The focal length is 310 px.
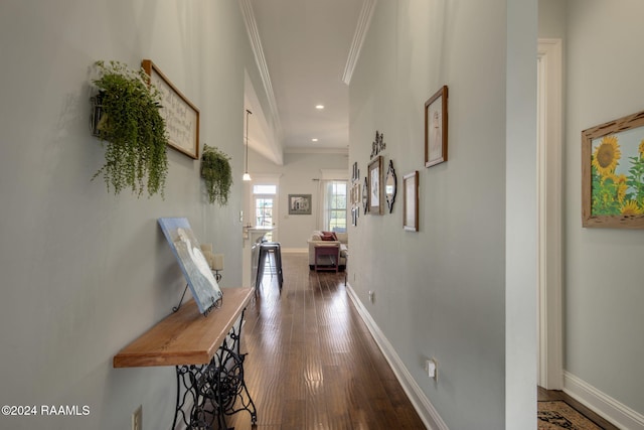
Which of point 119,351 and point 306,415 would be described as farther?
point 306,415

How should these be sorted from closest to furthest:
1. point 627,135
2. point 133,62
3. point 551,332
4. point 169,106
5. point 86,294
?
point 86,294
point 133,62
point 169,106
point 627,135
point 551,332

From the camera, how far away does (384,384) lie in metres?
2.34

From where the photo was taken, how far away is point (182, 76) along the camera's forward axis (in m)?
1.73

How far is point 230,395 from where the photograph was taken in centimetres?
200

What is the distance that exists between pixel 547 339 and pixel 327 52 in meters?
4.08

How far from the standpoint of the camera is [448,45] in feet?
5.49

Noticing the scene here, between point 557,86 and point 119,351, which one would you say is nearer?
point 119,351

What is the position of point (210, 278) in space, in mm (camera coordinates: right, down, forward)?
(-582, 332, 1642)

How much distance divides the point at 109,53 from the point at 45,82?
1.12 ft

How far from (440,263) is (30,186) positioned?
1722 millimetres

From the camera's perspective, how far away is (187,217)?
1819 millimetres

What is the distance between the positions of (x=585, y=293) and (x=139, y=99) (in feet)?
8.95

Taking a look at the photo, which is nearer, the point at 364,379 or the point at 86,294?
the point at 86,294

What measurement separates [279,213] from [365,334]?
24.9ft

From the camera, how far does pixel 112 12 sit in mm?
1075

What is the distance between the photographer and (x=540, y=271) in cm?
228

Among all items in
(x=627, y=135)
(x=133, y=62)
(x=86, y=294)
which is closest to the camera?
(x=86, y=294)

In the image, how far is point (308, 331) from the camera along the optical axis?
3.39 meters

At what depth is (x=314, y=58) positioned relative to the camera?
4.50 m

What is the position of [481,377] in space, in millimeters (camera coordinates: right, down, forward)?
(683, 694, 1343)

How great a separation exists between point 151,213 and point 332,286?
4552mm

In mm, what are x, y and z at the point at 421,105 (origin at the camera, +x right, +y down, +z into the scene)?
(650, -719, 2055)
